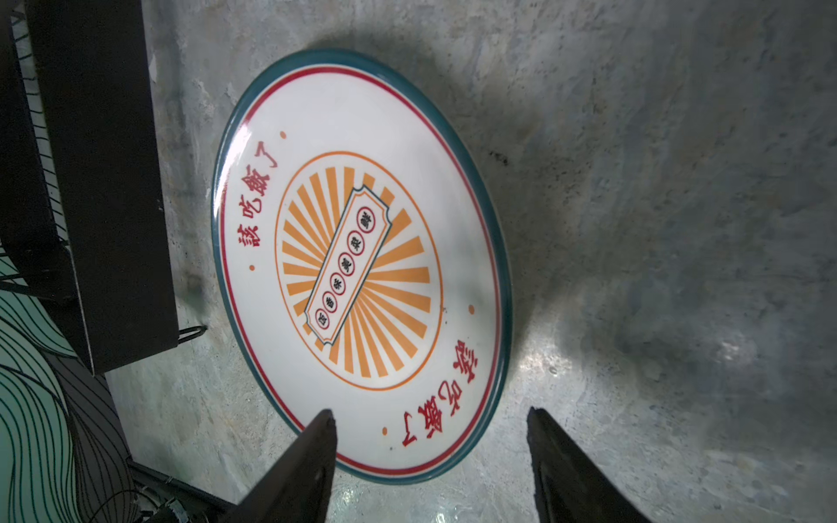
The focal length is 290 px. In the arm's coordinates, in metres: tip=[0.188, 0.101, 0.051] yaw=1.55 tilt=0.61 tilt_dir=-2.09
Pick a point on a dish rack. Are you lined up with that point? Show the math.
Dish rack: pixel (103, 181)
Going straight down, the gripper lands at: (475, 364)
Error right in the picture ≈ -0.239 m
Error up in the picture ≈ 0.078 m
Picture right, in the arm's axes = (cos(yaw), sin(yaw)) = (cos(1.55), sin(1.55)) = (0.021, 1.000)
Picture up, in the arm's axes = (-sin(yaw), cos(yaw)) = (-1.000, 0.021)
Move = error right × picture right + error up × picture up = -0.239 × (0.021, 1.000) + 0.078 × (-1.000, 0.021) = (-0.083, -0.237) m
Goal = tip + move = (0.188, 0.101) + (-0.083, -0.237) = (0.105, -0.136) m
Length of the move = √((-0.083)² + (-0.237)²) = 0.251 m
Lined up (within 0.02 m)? 0.251 ≥ 0.02, so no
